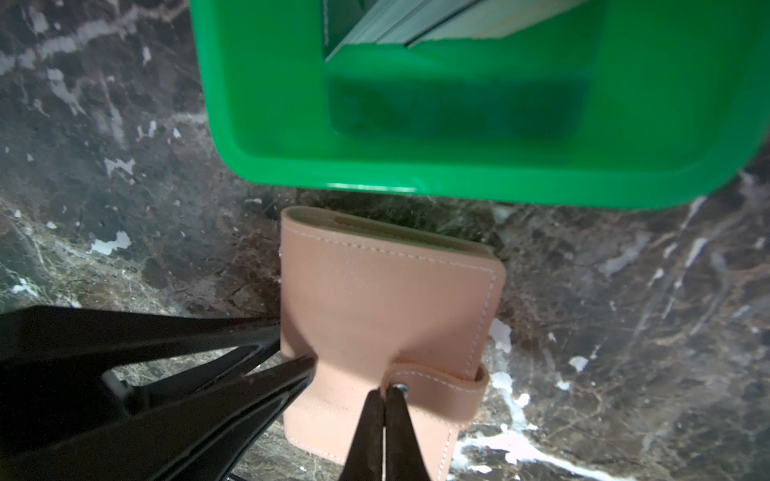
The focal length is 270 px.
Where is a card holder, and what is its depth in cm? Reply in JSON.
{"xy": [374, 300], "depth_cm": 9.1}
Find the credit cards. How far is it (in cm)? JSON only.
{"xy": [437, 24], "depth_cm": 6.4}
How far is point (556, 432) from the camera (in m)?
0.108
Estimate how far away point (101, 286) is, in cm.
15.5
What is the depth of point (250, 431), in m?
0.098
